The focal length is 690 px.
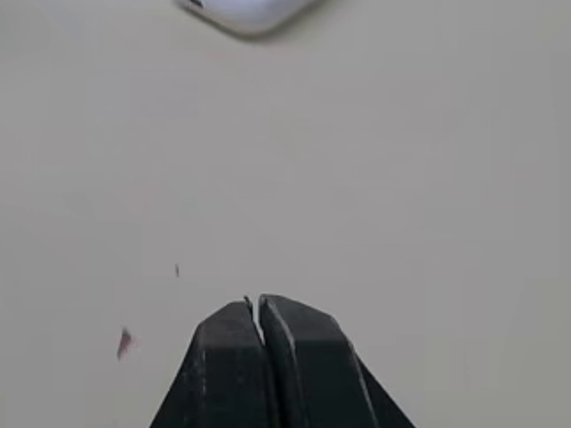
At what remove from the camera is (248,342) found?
3.09 inches

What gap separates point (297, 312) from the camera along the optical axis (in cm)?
8.6

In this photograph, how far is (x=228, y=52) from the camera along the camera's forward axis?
0.216m

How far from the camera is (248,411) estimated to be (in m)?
0.068

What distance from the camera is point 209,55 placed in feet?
0.705

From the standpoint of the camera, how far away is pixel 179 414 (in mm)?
70
